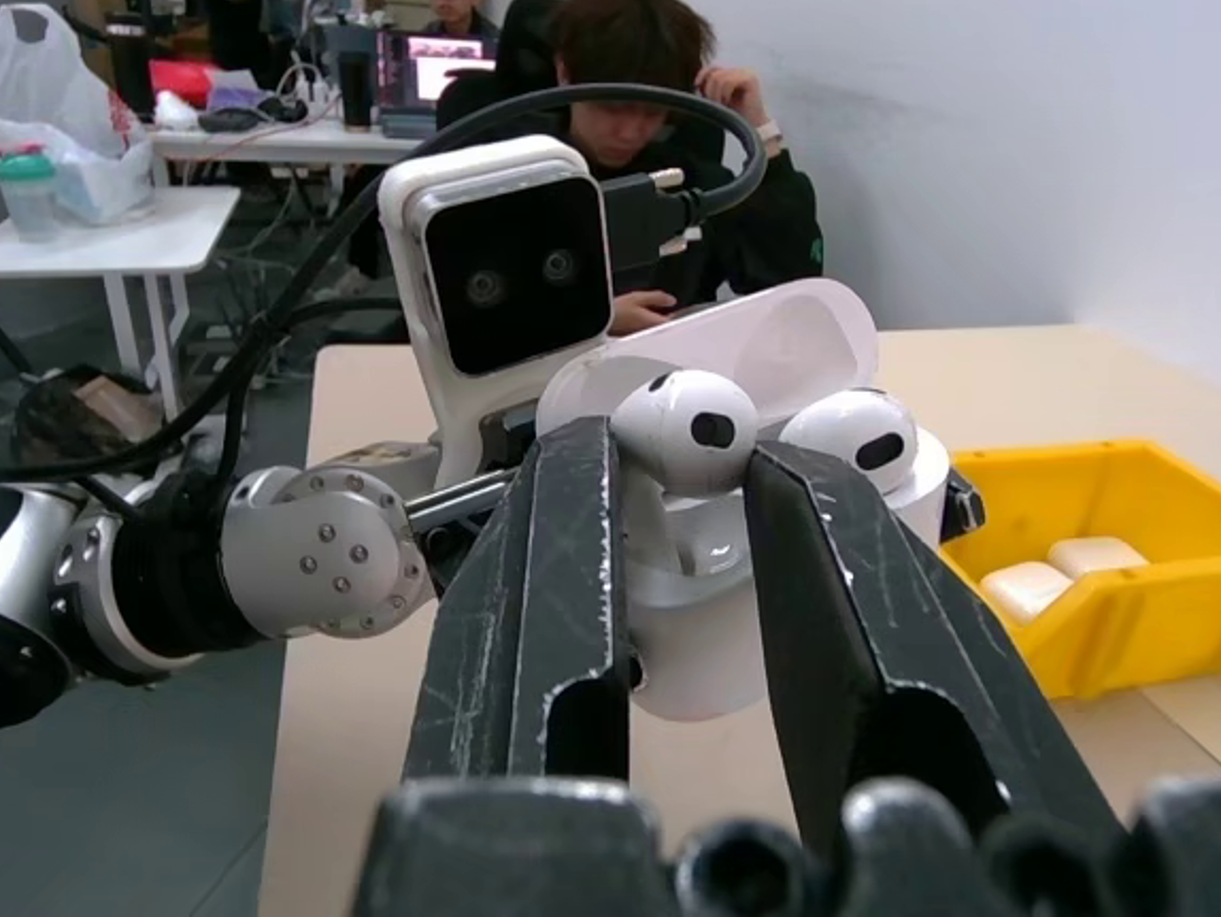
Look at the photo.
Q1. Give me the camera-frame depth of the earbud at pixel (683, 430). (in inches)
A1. 4

